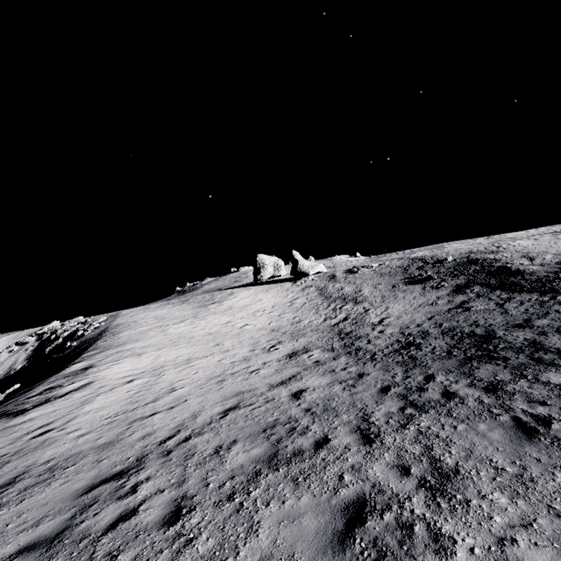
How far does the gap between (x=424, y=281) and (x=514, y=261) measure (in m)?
9.22

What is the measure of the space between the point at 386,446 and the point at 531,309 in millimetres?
16531

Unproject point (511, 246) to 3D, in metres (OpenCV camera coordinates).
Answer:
(31.06, -4.54, 37.72)

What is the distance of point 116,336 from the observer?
3184 cm

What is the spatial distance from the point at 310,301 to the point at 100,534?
35155 millimetres

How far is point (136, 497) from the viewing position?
18.7 ft

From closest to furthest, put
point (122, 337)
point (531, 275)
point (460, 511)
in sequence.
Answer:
1. point (460, 511)
2. point (531, 275)
3. point (122, 337)

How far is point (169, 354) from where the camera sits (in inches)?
888

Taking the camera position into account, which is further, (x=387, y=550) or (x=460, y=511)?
(x=460, y=511)

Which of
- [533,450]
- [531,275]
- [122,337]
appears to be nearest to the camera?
[533,450]

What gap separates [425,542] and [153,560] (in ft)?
12.3

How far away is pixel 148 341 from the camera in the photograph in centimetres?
2769

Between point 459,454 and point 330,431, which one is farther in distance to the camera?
point 330,431

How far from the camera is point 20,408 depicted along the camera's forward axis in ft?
46.4

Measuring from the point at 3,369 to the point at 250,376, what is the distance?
53.2 m

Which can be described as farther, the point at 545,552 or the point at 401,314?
the point at 401,314

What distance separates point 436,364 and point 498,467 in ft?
23.1

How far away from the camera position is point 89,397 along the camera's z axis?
14047 mm

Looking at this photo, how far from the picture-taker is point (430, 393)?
837 centimetres

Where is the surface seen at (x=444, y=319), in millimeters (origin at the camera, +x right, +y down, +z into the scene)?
(11572, 2746, 19750)

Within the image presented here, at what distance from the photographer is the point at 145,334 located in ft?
101

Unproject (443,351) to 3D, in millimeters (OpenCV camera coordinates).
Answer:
(7613, 3286, 13062)

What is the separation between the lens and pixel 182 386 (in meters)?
14.4
